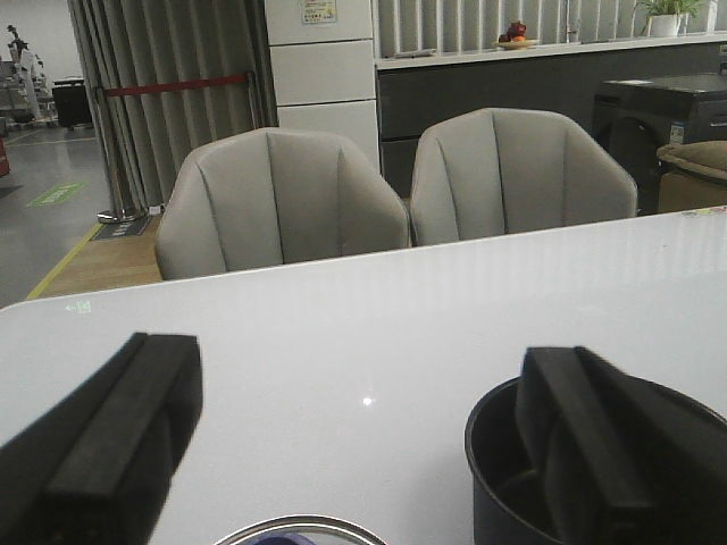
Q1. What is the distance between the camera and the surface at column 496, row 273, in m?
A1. approximately 0.811 meters

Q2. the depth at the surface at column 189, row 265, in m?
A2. approximately 1.030 meters

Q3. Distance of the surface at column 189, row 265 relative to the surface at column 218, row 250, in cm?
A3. approximately 8.3 centimeters

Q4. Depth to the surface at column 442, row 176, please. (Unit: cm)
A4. approximately 117.5 centimeters

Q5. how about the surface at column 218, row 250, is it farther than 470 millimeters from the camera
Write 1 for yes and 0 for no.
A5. 1

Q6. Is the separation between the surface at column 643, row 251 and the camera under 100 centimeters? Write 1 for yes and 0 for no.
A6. 1

